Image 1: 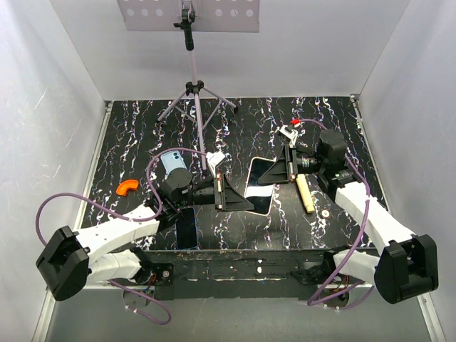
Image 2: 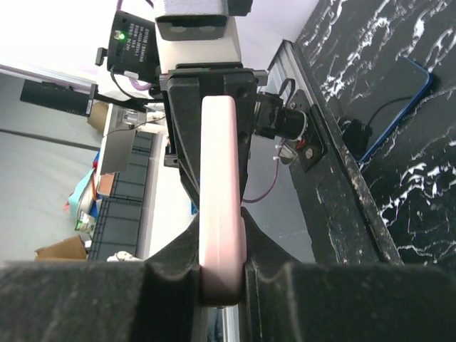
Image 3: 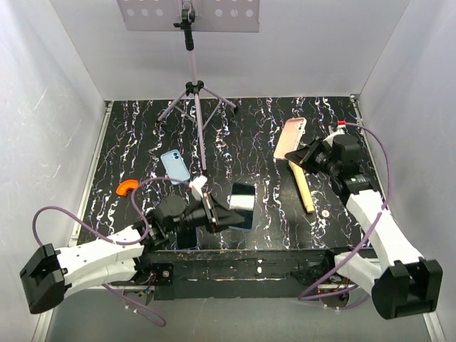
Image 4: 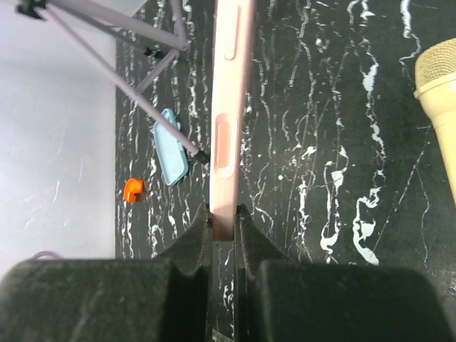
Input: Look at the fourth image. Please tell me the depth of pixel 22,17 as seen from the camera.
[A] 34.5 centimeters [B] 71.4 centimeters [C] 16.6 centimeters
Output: B
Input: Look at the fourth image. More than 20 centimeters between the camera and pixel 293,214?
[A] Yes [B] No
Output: A
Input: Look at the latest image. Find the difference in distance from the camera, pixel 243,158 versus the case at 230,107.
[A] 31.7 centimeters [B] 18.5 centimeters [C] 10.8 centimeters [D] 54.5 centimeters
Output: A
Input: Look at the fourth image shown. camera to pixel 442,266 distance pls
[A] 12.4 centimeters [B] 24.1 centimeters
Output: B
